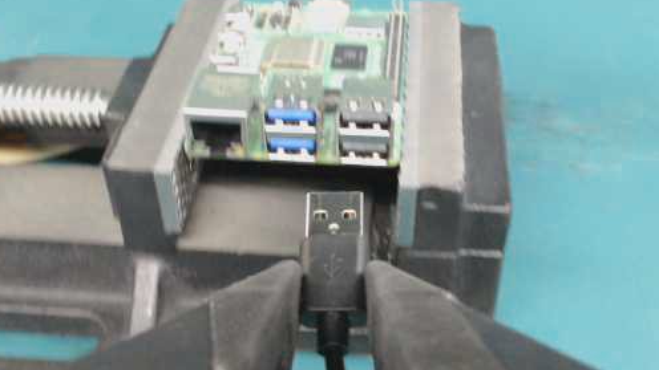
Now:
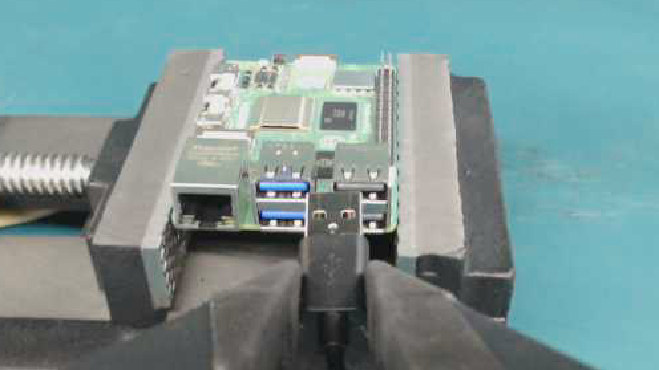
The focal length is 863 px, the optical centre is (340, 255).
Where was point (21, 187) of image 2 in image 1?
[42, 119]
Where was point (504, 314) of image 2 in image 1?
[501, 247]
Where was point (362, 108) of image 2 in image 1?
[372, 50]
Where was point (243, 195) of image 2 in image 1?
[253, 126]
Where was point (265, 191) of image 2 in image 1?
[273, 120]
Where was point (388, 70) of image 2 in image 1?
[399, 16]
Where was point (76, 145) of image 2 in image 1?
[95, 80]
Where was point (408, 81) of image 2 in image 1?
[418, 26]
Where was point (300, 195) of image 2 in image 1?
[307, 124]
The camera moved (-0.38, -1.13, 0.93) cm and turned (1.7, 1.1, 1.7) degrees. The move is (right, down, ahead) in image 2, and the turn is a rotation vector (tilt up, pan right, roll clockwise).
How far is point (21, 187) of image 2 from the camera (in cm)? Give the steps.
In image 1: (42, 119)
Lens distortion: small
With the camera's turn undone = (42, 119) rotated by (-1.7, -1.1, -1.7) degrees = (21, 153)
Parallax in y = 153 - 187 = -34 px
Pixels from centre = 153 - 255 = -102 px
Depth = (focal length * move down - pixels from centre * move ahead) / parallax = (863 * (-1.13) - (-102) * 0.93) / (-34) = (-975.19 - (-94.86)) / (-34) = -880.33 / (-34) = 25.9 cm
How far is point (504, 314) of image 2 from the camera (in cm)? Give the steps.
In image 1: (501, 247)
Lens distortion: small
With the camera's turn undone = (501, 247) rotated by (-1.7, -1.1, -1.7) degrees = (484, 268)
Parallax in y = 268 - 314 = -46 px
Pixels from centre = 268 - 255 = 13 px
Depth = (focal length * move down - pixels from centre * move ahead) / parallax = (863 * (-1.13) - 13 * 0.93) / (-46) = (-975.19 - 12.09) / (-46) = -987.28 / (-46) = 21.5 cm
